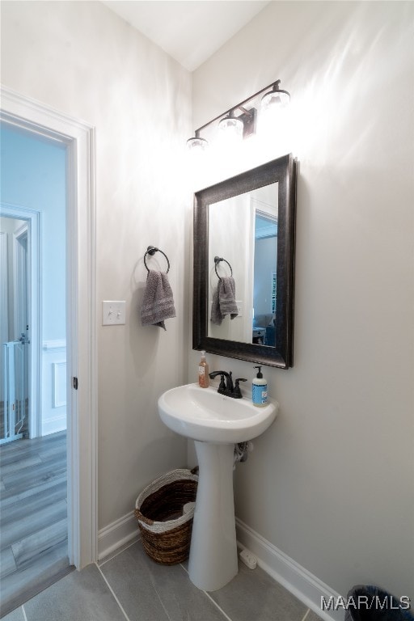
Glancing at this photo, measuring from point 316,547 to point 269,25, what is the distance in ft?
7.78

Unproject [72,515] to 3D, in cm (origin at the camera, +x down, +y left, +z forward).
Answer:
(99, 65, 131)

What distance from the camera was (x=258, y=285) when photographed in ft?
4.38

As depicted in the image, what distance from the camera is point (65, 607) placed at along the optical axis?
3.71 ft

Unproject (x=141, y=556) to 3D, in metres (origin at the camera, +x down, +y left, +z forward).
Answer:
(1.26, 0.34, 1.38)

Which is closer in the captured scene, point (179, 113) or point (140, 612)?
point (140, 612)

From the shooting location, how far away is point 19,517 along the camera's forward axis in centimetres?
165

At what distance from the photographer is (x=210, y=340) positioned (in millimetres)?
1574

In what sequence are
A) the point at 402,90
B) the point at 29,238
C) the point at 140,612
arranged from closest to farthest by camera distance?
the point at 402,90 < the point at 140,612 < the point at 29,238

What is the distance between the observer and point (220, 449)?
1.20 m

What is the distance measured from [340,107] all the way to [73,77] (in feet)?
3.79

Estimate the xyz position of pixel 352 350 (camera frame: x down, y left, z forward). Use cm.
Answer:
(15, -55, 103)

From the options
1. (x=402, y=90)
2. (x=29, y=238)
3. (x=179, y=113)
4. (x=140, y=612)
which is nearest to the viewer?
(x=402, y=90)

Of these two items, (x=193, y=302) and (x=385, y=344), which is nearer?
(x=385, y=344)

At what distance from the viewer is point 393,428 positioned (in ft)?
3.07

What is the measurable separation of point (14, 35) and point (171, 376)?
1.69 m

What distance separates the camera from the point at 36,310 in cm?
252

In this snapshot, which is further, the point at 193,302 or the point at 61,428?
the point at 61,428

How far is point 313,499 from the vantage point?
3.77 ft

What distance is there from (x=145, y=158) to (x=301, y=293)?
3.63 ft

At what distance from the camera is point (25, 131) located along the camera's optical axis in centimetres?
113

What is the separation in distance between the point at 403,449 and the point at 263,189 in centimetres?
118

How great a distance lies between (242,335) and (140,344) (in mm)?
564
